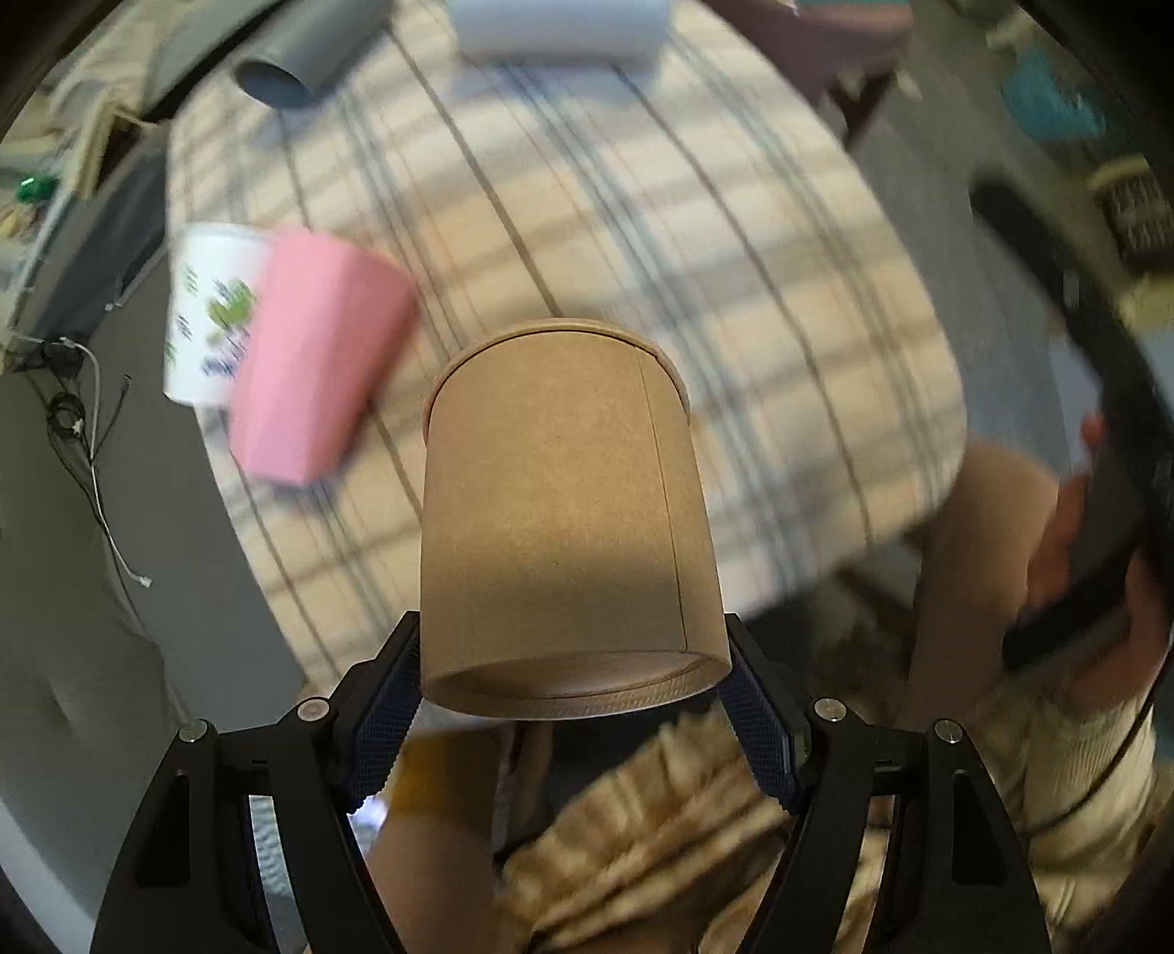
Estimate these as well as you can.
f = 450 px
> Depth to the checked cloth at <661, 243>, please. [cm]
~16.7 centimetres.
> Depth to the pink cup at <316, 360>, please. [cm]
~13.7 centimetres.
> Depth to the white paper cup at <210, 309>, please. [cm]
~13.3 centimetres.
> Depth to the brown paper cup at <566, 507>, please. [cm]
~8.8 centimetres.
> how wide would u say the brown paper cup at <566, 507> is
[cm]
~6.7 centimetres.
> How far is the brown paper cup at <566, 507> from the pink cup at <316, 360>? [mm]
~114 millimetres.
